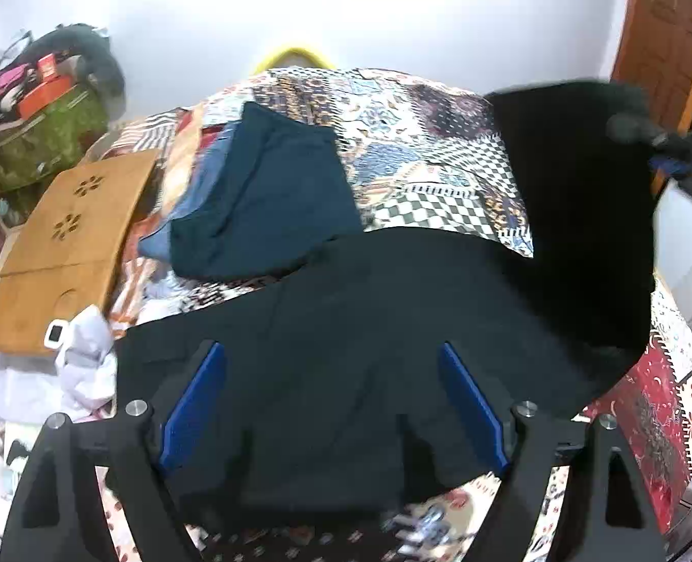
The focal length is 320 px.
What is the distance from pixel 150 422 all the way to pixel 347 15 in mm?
1582

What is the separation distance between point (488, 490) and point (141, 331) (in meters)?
0.316

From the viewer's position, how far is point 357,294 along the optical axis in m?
0.252

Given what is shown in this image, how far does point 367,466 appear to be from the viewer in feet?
0.527

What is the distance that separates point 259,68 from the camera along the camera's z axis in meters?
1.168

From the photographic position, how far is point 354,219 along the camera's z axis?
0.388 meters

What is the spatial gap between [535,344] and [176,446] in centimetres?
25.0

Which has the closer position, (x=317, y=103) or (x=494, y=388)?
(x=494, y=388)

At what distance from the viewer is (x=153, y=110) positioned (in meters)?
1.194

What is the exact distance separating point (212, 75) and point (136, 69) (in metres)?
0.403

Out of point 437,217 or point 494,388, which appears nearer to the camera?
point 494,388

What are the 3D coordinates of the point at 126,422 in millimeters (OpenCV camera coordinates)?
(-55, 37, 59)

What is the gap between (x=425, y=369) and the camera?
0.673ft

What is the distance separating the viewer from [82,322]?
0.981ft

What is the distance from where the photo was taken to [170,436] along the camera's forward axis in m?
0.063

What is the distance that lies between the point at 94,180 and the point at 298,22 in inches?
44.73

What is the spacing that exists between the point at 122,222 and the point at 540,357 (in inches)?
24.06

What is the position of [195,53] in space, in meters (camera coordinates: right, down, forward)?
(-0.683, -1.039, 1.038)

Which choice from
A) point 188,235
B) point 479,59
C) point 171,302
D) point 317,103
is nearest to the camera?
point 171,302

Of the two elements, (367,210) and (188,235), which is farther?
(367,210)

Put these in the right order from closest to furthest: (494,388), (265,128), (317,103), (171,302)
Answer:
1. (494,388)
2. (171,302)
3. (265,128)
4. (317,103)

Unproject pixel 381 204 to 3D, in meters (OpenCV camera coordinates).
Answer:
(0.045, -0.097, 0.390)

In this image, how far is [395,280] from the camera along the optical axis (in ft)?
0.850
